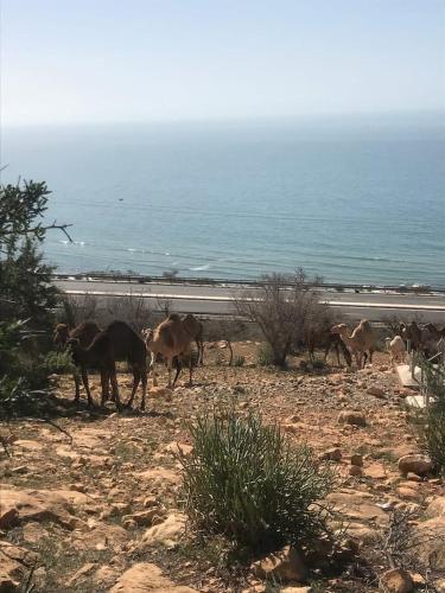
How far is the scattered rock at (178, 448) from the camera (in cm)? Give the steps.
Endpoints: (165, 446), (192, 449)
Real size ≈ 35.0 cm
Size in pixels = √((192 - 165)² + (449 - 446)²) = 27 px
Focal length ≈ 850 px
Distance from the camera = focal length × real size / size in pixels = 850 × 35.0 / 27 = 1101.9 cm
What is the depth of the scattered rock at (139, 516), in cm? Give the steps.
Endpoints: (121, 521), (154, 517)
Real size ≈ 30.3 cm
Size in pixels = √((154 - 121)² + (521 - 517)²) = 33 px
Distance from the camera = focal length × real size / size in pixels = 850 × 30.3 / 33 = 780.5 cm
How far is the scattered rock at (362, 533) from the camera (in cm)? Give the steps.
Endpoints: (346, 532), (378, 532)
Real size ≈ 25.8 cm
Size in pixels = 378 - 346 = 32 px
Distance from the camera = focal length × real size / size in pixels = 850 × 25.8 / 32 = 685.3 cm
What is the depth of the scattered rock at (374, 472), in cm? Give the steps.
Endpoints: (362, 471), (385, 471)
Real size ≈ 27.6 cm
Size in pixels = 385 - 362 = 23 px
Distance from the camera = focal length × real size / size in pixels = 850 × 27.6 / 23 = 1020.0 cm
